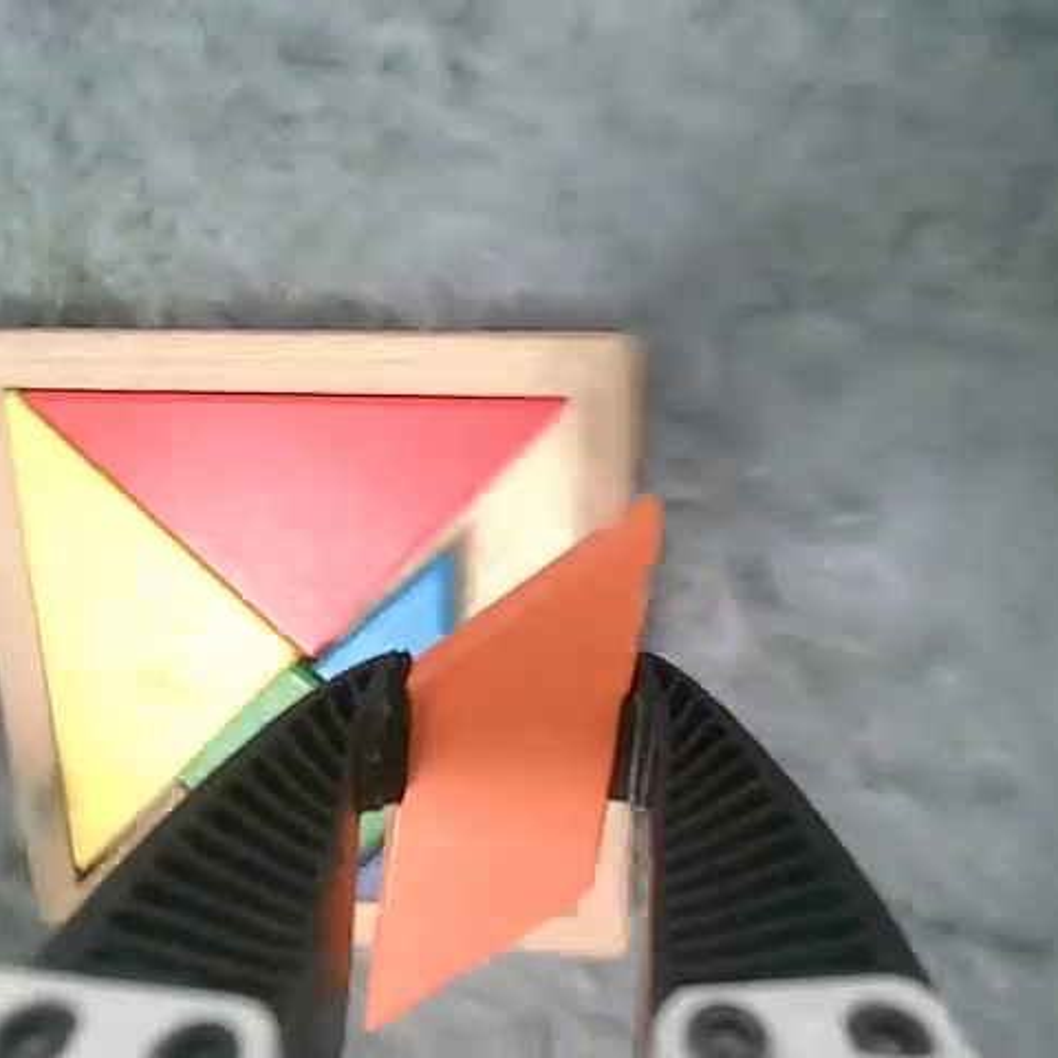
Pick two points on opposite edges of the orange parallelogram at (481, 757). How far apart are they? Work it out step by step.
Physical size ≈ 2.6 cm
Endpoints: (408, 745), (611, 779)
Size in the image = √((611 − 408)² + (779 − 745)²) = 206 px
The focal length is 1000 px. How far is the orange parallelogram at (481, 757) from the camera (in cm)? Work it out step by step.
Distance from the camera = focal length × physical size ÷ size in the image = 1000 × 2.6 ÷ 206 = 12.6 cm
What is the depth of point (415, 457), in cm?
17.6
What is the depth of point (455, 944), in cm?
13.1
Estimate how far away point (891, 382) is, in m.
0.174
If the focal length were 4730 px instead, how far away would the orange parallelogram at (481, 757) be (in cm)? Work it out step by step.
Distance from the camera = focal length × physical size ÷ size in the image = 4730 × 2.6 ÷ 206 = 59.7 cm
